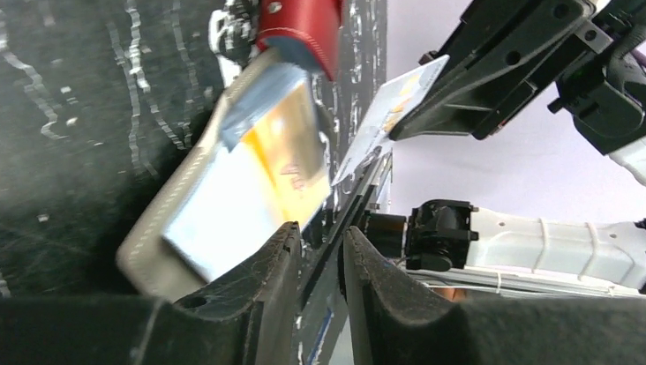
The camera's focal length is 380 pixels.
What distance separates point (71, 123) from the camera? Reply in plain English.
Close to 115 mm.
Please tell me the depth of the card holder at (161, 244) as seen from the camera. Reply in plain English.
The card holder at (161, 244) sits about 133 mm away.
Camera distance of point (113, 258)? Reply in plain English.
Approximately 133 mm.
what depth is point (118, 97) at
Reply in plain English.
Approximately 131 mm.
Range to point (305, 301)? Reply in plain English.
Roughly 357 mm from the viewpoint.
Is it point (61, 275) or point (379, 85) that's closer to the camera? Reply in plain English.
Point (61, 275) is in front.
Using depth, how far is the card holder at (161, 244) from point (379, 85)? Reply in plain English.
Roughly 542 mm in a straight line.
